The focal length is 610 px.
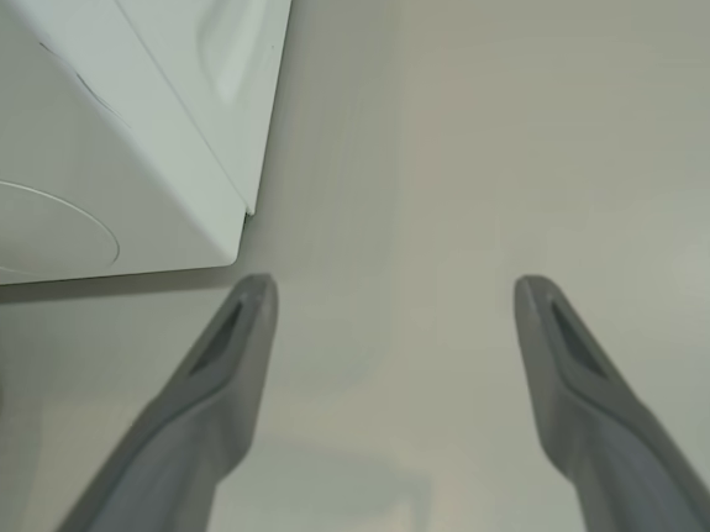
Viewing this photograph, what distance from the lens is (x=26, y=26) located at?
24.5cm

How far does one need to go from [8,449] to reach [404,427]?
0.266 meters

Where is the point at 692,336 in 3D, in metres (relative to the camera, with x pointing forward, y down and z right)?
(0.343, 0.041, 0.194)

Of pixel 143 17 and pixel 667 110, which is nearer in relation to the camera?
pixel 143 17

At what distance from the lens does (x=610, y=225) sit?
398 mm

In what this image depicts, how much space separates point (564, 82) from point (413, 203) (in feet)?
0.533

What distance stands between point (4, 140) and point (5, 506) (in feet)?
0.763

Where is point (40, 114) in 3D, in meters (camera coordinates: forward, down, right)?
(0.287, -0.071, -0.147)

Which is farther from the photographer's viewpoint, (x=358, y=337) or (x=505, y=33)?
(x=505, y=33)

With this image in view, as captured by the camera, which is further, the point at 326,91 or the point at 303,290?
the point at 326,91

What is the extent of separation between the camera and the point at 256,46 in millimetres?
480

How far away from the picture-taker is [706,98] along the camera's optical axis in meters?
0.440

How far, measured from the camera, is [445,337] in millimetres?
379

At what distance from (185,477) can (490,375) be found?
1.000 ft

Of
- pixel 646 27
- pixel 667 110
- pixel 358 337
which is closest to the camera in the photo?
pixel 358 337

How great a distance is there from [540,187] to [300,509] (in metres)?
0.267

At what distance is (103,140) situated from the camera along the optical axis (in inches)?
11.85

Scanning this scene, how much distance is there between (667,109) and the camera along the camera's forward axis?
17.39 inches

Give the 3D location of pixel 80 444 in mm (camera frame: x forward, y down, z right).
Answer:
(393, 117, -179)

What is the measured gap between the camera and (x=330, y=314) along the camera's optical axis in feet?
1.339

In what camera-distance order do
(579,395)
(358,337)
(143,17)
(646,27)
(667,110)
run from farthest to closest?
(646,27)
(667,110)
(358,337)
(143,17)
(579,395)

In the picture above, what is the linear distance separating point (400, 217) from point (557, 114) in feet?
0.486

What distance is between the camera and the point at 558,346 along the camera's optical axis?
0.095m
